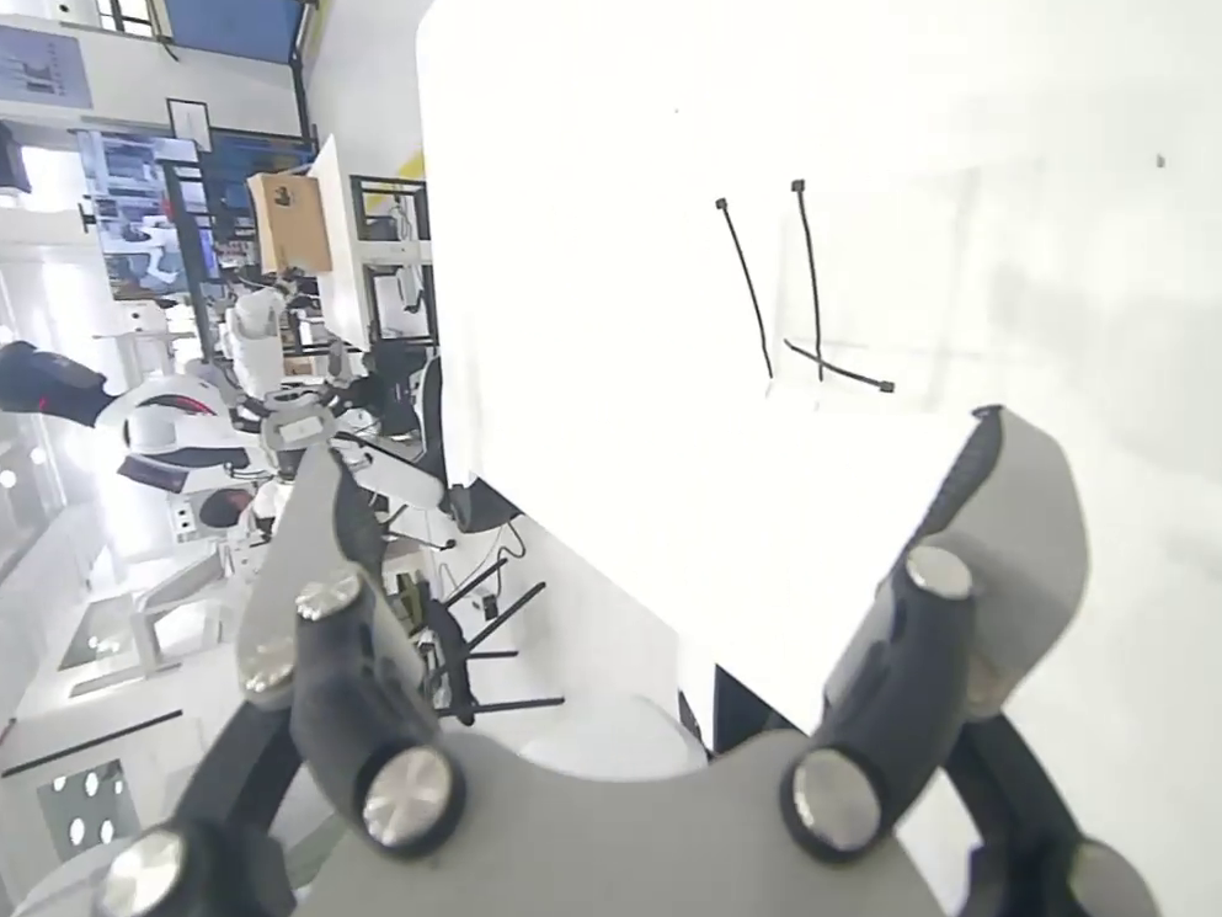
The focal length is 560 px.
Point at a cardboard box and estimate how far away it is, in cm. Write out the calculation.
Location: (291, 224)
Endpoints: (281, 173), (296, 267)
Apparent size = √((296 − 281)² + (267 − 173)²) = 95 px
Actual size ≈ 27.3 cm
Depth = focal length × actual size ÷ apparent size = 560 × 27.3 ÷ 95 = 160.9 cm
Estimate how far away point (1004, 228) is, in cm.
20.9
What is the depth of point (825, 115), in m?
0.262
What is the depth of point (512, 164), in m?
0.538
